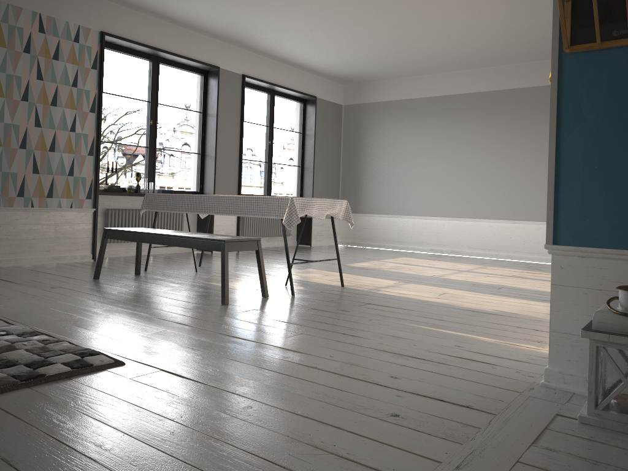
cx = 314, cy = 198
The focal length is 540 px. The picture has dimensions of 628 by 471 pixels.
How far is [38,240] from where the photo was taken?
224 inches

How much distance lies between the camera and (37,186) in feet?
18.6

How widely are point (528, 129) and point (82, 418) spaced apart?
775 centimetres

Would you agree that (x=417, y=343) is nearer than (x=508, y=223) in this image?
Yes

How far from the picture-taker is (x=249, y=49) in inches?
317

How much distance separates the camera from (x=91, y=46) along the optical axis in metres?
6.12

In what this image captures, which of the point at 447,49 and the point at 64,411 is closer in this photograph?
the point at 64,411

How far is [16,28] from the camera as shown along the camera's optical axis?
547cm

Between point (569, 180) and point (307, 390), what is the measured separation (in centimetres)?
138

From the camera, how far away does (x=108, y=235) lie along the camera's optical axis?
476 cm

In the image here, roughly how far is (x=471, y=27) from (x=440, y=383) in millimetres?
5504

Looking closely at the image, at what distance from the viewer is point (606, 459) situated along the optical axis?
162cm

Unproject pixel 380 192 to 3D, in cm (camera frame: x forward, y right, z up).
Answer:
(968, 119, 10)

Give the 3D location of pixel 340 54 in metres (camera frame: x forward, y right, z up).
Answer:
(8.13, 0.40, 2.16)

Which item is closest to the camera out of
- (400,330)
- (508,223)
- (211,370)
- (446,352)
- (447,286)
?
(211,370)

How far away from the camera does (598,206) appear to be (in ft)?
7.21

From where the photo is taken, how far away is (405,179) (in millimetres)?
9385

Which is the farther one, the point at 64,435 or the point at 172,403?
the point at 172,403

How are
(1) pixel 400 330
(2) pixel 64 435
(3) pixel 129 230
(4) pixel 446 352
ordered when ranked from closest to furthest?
(2) pixel 64 435 → (4) pixel 446 352 → (1) pixel 400 330 → (3) pixel 129 230

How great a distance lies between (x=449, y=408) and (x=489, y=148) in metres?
7.09

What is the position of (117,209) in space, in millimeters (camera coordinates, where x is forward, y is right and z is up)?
(6687, -2422, -136)

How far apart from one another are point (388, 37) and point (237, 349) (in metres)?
5.59

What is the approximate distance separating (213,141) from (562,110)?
5898 millimetres
